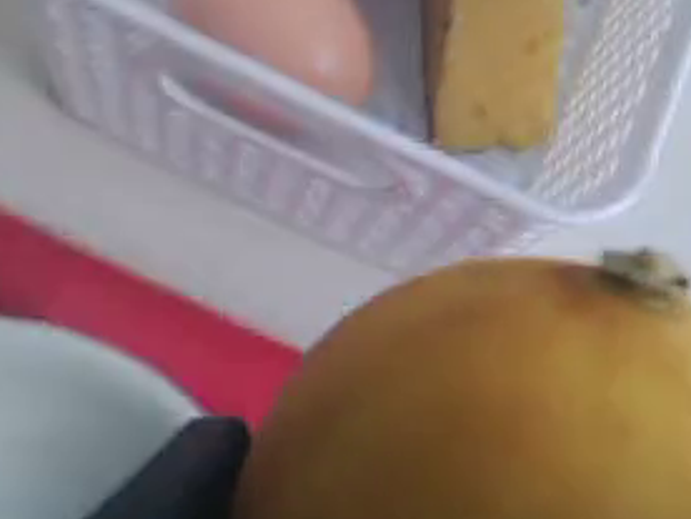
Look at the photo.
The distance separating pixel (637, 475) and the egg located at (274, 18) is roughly 22.0 cm.
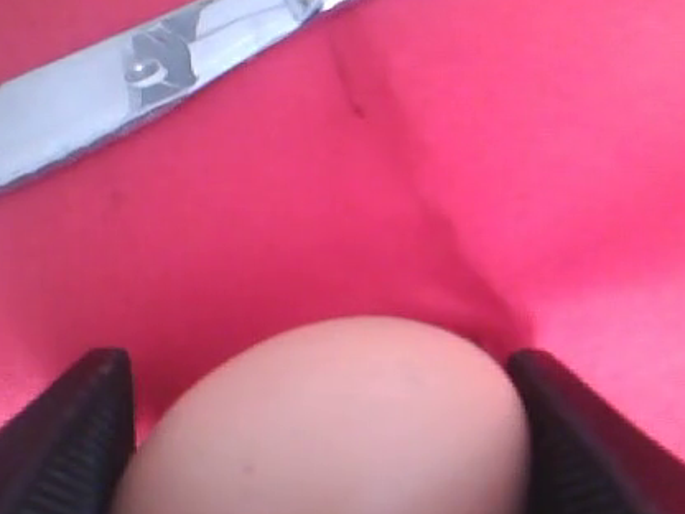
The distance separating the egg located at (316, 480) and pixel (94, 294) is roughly 5.7 cm.
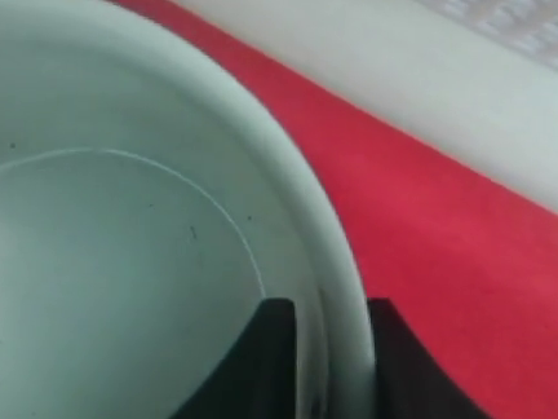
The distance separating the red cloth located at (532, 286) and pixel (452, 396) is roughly 6.8 cm.
